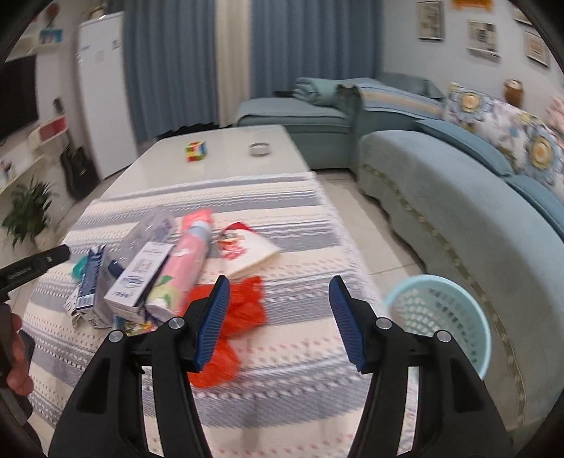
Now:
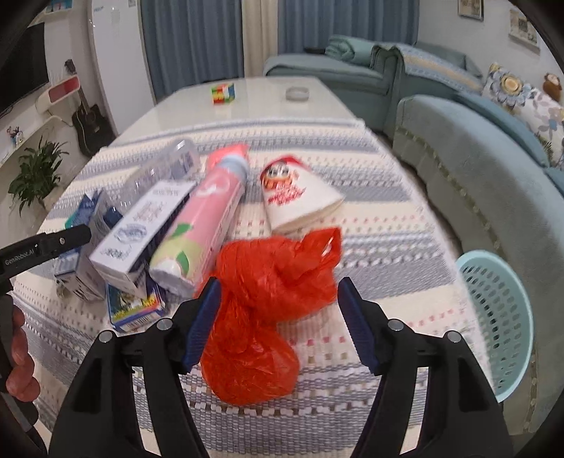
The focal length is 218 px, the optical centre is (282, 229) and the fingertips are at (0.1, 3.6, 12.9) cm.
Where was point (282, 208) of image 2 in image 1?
[232, 262]
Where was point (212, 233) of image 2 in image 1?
[185, 281]
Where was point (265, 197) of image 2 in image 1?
[221, 254]
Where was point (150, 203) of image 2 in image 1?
[143, 260]
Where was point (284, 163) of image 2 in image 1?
[234, 230]
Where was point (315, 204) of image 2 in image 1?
[255, 258]
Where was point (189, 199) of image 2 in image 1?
[169, 258]
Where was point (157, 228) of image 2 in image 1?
[150, 278]
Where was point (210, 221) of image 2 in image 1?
[184, 273]
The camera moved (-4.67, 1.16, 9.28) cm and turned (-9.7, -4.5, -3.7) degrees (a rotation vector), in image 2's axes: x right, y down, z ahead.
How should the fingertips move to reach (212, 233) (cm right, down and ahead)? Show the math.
Match in image 1: (185, 281)
Lens distortion: small
Corrected for the turn = (185, 281) rotated by (9.7, 4.5, 3.7) degrees = (205, 237)
Disparity in x = 205 - 212 = -7 px, too small to triangulate
Depth by eye ≈ 17.4 cm
Right of the camera ≈ -5.8 cm
Down from the camera ≈ 0.4 cm
Offset = (right, down, depth) - fingertips = (-5.8, 0.4, 17.4) - (0.1, 3.6, 12.9) = (-5.9, -3.2, 4.5) cm
Would the fingertips close on that exact spot? no
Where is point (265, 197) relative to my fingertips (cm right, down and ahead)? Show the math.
Match in image 1: (221, 254)
Lens distortion: too large to triangulate
Depth by eye ≈ 22.0 cm
Right of the camera = (x - centre x) · depth / focal length = (265 - 282) · 22.0 / 218 = -1.7 cm
Down from the camera = (y - centre y) · depth / focal length = (197 - 229) · 22.0 / 218 = -3.2 cm
Offset = (right, down, depth) - fingertips = (-1.7, -3.2, 22.0) - (0.1, 3.6, 12.9) = (-1.8, -6.8, 9.1) cm
Would the fingertips close on that exact spot? no
